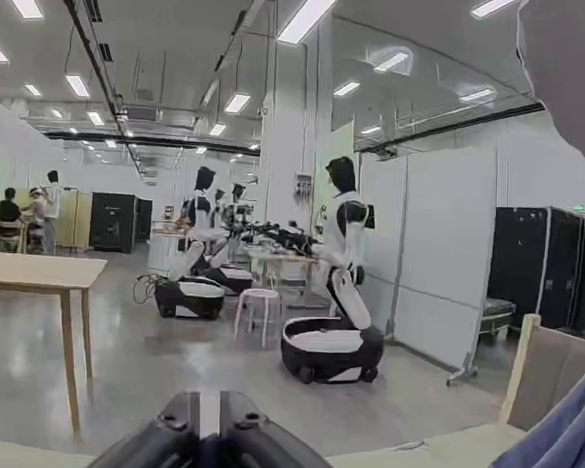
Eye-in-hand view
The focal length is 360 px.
How far away does the point at (89,272) sit from the point where this was shot? Report lengths in m. Round it. Reply in plain English. -> About 1.6 metres.
Need the camera-distance difference: the point at (425,230) minus the point at (82,364). Report lengths in m. Round it. Reply in plain English. -> The point at (425,230) is 1.0 metres farther back.
Let me check the distance from the point at (182,329) to the point at (450,285). Report lengths in m. Round it. Reply in plain English. -> roughly 2.4 metres
quick check: the point at (182,329) or the point at (464,34) closer to cam? Reply in plain English. -> Pretty sure it's the point at (182,329).
Need depth of the point at (406,248) from the camera. Report lengths in m. Round it. Reply in plain English. -> 3.4 metres.
How far off is the point at (450,285) from whoever took this picture? Report lengths in m. Round it. Reply in plain English. -> Depth: 2.8 metres.
